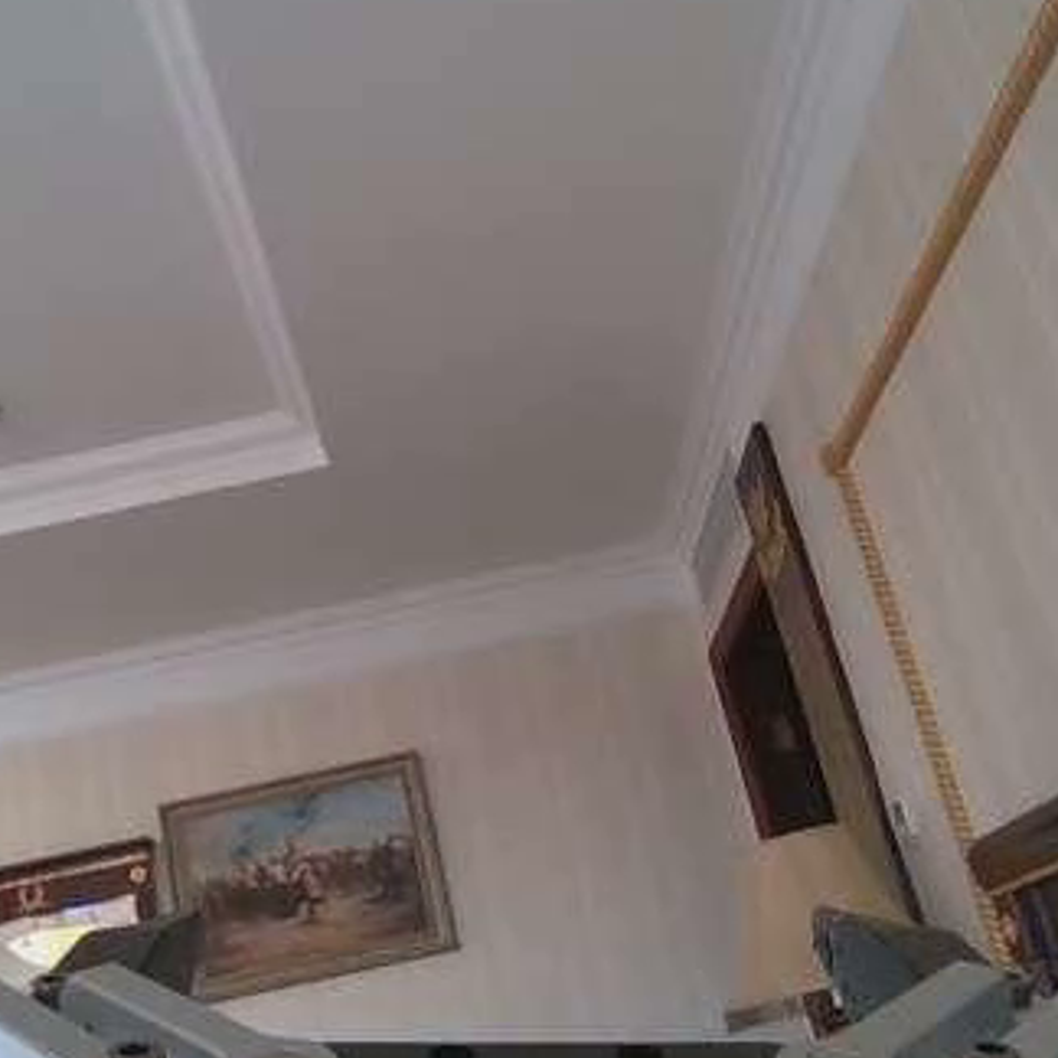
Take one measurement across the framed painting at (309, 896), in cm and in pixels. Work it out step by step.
True size ≈ 57.6 cm
Endpoints: (285, 782), (326, 973)
Size in the image = sqrt((326 - 285)^2 + (973 - 782)^2) = 195 px
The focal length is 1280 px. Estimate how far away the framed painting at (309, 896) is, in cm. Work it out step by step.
Distance from the camera = focal length * true size / size in the image = 1280 * 57.6 / 195 = 378.1 cm
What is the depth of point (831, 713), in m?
2.744
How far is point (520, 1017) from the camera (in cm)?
359.9
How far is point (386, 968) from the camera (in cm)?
366.8
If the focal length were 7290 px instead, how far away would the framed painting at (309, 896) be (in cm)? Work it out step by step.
Distance from the camera = focal length * true size / size in the image = 7290 * 57.6 / 195 = 2153.4 cm
